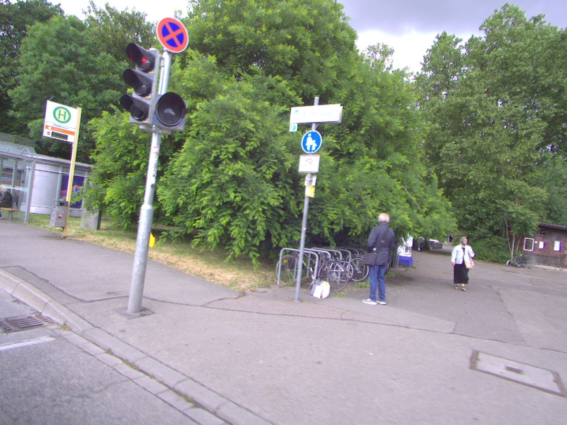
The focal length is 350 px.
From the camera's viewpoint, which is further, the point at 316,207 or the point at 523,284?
the point at 523,284

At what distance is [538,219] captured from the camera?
21.4 meters

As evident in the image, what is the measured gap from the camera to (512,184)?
22698mm

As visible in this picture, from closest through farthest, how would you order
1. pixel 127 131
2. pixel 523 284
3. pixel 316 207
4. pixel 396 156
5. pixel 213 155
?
1. pixel 213 155
2. pixel 316 207
3. pixel 127 131
4. pixel 396 156
5. pixel 523 284

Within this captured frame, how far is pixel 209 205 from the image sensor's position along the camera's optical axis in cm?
786

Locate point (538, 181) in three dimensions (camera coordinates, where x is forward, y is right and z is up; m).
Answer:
(25.76, 18.87, 2.23)

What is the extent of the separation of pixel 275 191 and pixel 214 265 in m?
2.26

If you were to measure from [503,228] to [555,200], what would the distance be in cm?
454

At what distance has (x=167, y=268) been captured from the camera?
24.9ft

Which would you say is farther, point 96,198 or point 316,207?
point 96,198

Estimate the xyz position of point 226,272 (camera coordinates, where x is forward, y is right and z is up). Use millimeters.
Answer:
(7888, -1289, -1308)

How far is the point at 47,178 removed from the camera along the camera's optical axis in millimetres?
18368

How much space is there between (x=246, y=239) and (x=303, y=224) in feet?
5.37

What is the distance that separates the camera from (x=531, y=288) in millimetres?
13856

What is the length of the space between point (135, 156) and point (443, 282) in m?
10.7

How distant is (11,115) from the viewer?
2421cm

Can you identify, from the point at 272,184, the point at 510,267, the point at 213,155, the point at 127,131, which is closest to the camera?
the point at 213,155

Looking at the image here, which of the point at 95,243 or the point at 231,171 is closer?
the point at 231,171

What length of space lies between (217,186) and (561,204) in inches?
1088

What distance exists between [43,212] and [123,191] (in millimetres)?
11599

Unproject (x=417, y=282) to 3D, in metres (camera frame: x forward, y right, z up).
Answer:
(11.32, 4.37, -2.19)

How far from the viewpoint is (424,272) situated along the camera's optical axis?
14.6 metres

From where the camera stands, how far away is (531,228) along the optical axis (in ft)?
66.9
